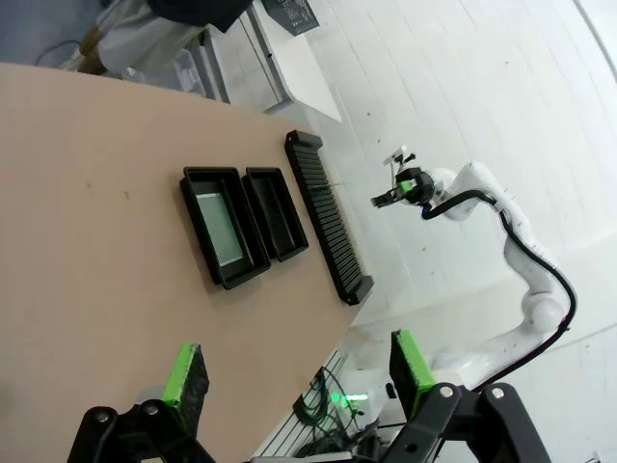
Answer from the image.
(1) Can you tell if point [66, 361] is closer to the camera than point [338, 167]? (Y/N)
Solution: Y
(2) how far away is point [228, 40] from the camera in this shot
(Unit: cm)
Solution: 239 centimeters
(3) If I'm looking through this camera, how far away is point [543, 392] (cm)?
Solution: 168 centimeters
